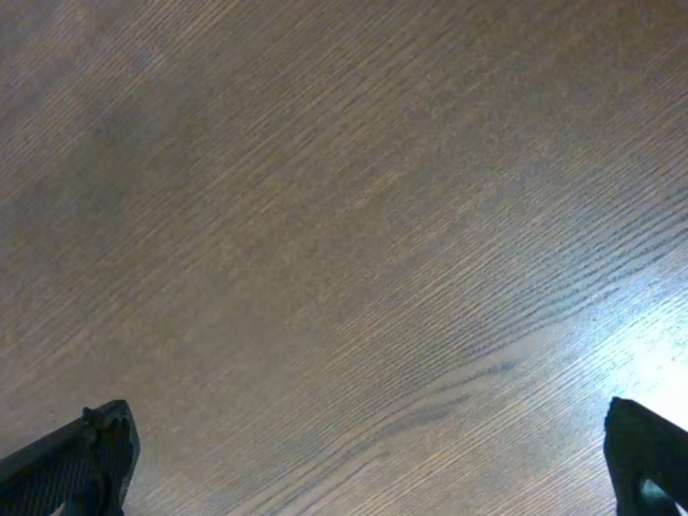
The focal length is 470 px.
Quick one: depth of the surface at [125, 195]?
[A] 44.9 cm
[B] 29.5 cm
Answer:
B
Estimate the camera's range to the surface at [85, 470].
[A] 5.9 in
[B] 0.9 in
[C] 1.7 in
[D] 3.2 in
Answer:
D
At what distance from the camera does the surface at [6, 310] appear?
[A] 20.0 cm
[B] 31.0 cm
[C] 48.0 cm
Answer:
B
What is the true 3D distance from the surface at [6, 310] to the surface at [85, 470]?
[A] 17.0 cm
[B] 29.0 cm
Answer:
B
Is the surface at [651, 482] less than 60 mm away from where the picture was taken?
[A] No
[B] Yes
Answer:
A
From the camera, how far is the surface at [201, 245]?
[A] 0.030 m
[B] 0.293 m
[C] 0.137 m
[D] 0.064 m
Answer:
B
